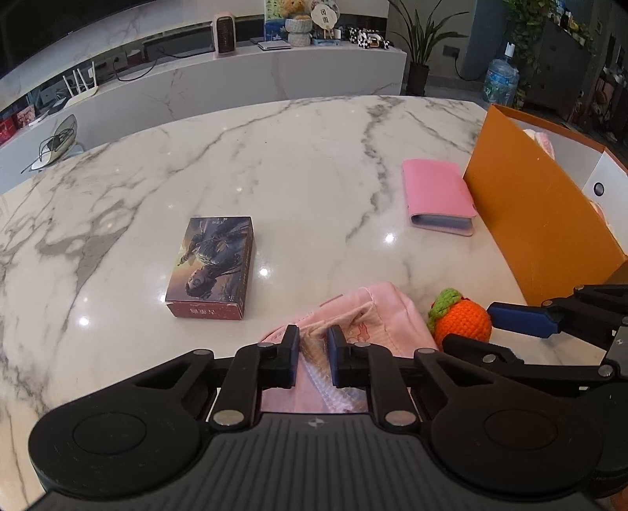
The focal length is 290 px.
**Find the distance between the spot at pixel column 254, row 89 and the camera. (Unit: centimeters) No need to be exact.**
Approximately 125 centimeters.

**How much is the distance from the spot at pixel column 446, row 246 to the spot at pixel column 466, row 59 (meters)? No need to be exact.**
Roughly 2.35 meters in a straight line.

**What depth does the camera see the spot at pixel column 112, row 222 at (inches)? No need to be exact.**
It's roughly 11 inches from the lens.

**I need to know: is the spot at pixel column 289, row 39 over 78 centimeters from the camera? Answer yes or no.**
yes

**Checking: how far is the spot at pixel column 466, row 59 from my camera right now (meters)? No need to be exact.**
Approximately 1.66 meters.

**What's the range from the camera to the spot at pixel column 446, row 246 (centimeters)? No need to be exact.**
Depth: 26 centimeters.

